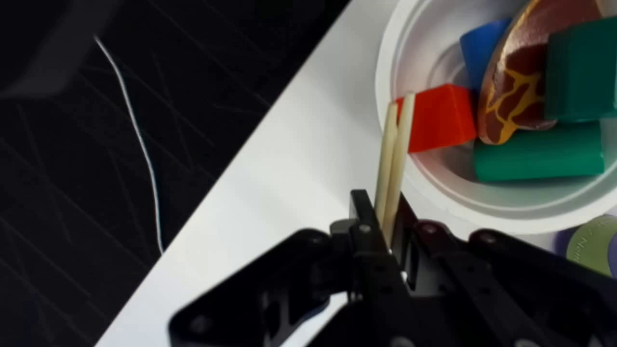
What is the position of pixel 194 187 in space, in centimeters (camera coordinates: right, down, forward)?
(-34.4, 3.9, 104.4)

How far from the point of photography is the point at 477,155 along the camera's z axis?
21.5cm

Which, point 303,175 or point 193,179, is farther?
point 193,179

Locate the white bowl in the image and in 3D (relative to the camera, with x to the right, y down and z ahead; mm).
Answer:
[511,222], at (109, 26, 193)

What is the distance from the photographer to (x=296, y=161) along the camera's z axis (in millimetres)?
257

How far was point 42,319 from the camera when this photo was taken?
1.15m

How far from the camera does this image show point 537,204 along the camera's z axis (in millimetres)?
199

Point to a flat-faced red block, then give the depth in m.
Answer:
[441,118], 0.179 m

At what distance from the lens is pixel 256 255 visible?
267 millimetres

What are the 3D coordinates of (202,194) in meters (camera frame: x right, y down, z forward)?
(-0.322, 0.061, 1.047)

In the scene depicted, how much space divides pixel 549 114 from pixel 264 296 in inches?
6.65

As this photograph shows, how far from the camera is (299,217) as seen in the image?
0.26m

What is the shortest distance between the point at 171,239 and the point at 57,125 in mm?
474

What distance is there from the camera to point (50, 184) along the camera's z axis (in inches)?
42.38

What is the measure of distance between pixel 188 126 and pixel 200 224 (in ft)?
2.67

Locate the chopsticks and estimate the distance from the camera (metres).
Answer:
(399, 154), 0.148 metres

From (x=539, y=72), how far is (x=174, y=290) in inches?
11.14

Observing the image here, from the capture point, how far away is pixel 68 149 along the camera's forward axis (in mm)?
1055

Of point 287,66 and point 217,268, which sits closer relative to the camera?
point 217,268

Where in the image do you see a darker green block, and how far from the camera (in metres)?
[585,72], 0.161 metres

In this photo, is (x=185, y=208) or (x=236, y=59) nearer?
(x=236, y=59)

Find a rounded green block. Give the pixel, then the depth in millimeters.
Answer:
[540, 153], 197 millimeters
